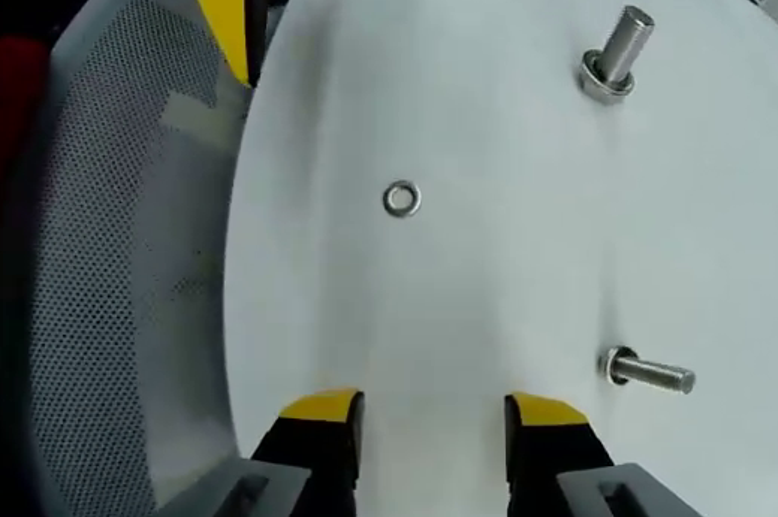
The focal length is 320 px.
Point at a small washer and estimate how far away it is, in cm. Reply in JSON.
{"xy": [401, 197], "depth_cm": 16.0}
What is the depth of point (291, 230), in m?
0.163
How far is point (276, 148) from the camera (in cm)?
17.4
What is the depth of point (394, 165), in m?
0.163
